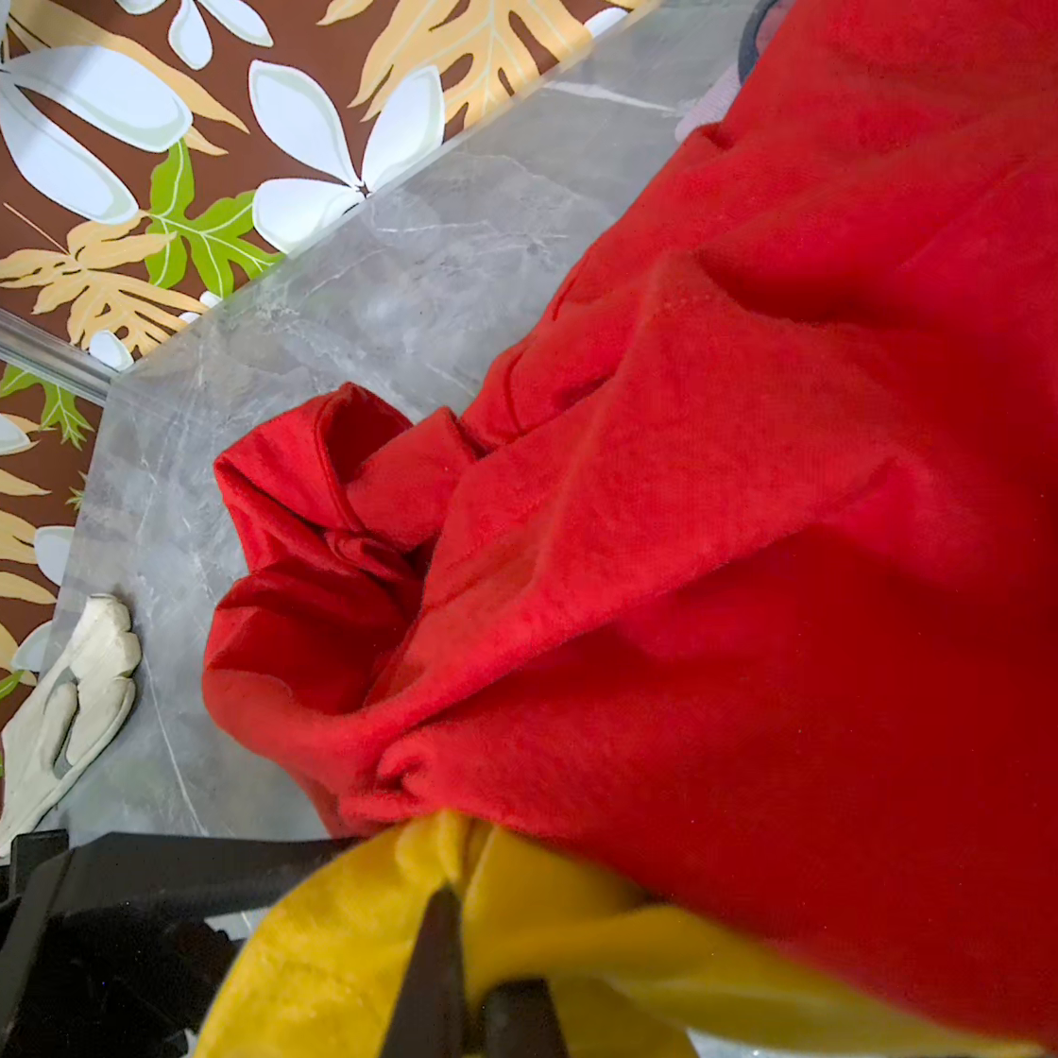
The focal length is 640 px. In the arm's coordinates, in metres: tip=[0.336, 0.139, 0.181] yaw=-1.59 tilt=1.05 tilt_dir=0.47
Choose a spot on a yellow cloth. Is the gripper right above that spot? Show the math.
Yellow cloth: at (322, 962)
Going straight down, the gripper lands at: (763, 886)
Error right in the picture ~ -0.019 m
Error up in the picture ~ -0.004 m
Picture right, in the arm's axes = (cos(yaw), sin(yaw)) = (cos(-1.59), sin(-1.59)) = (-0.019, -1.000)
Picture up, in the arm's axes = (-sin(yaw), cos(yaw)) = (1.000, -0.019)
Move = error right * picture right + error up * picture up = -0.019 * (-0.019, -1.000) + (-0.004) * (1.000, -0.019) = (-0.004, 0.019) m
Target = tip + move = (0.336, 0.139) + (-0.004, 0.019) = (0.332, 0.158) m
Length of the move = sqrt((-0.004)**2 + 0.019**2) = 0.019 m
Lined up (within 0.02 m)? 0.019 < 0.02, so yes
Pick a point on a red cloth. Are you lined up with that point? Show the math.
Red cloth: at (813, 462)
Going straight down, the gripper lands at: (763, 886)
Error right in the picture ~ 0.057 m
Error up in the picture ~ 0.058 m
Picture right, in the arm's axes = (cos(yaw), sin(yaw)) = (cos(-1.59), sin(-1.59)) = (-0.019, -1.000)
Picture up, in the arm's axes = (-sin(yaw), cos(yaw)) = (1.000, -0.019)
Move = error right * picture right + error up * picture up = 0.057 * (-0.019, -1.000) + 0.058 * (1.000, -0.019) = (0.057, -0.058) m
Target = tip + move = (0.336, 0.139) + (0.057, -0.058) = (0.393, 0.081) m
Length of the move = sqrt(0.057**2 + (-0.058)**2) = 0.081 m
Lined up (within 0.02 m)? 0.081 >= 0.02, so no
